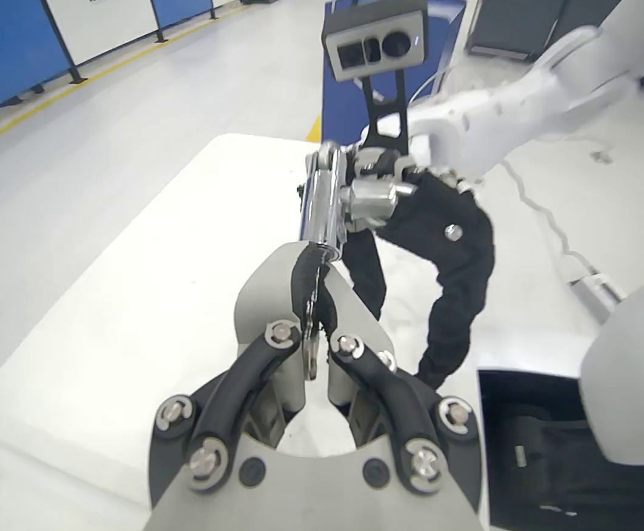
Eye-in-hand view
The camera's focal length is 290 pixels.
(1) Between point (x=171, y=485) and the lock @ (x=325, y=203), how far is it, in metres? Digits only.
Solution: 0.095
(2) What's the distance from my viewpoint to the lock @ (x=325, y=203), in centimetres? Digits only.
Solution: 11.3
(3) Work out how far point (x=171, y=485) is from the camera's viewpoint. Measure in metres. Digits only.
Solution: 0.054
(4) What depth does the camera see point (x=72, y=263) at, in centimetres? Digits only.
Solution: 123.3
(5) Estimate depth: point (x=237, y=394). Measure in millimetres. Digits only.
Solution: 72
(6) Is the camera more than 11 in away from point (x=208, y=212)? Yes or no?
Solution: Yes.
